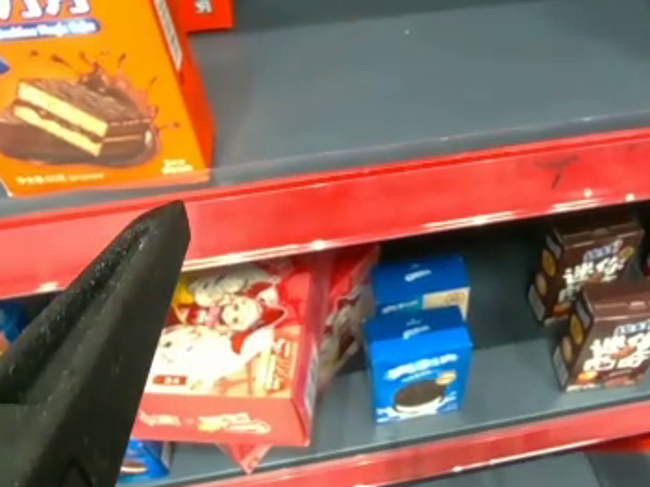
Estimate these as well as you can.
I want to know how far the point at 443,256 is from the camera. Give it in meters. 0.620 m
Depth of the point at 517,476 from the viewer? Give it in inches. 39.9 in
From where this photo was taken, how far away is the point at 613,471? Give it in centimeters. 101.1 cm
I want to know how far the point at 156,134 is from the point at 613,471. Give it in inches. 40.6 in
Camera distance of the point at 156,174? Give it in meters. 0.309 m
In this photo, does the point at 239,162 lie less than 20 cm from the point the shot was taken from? no
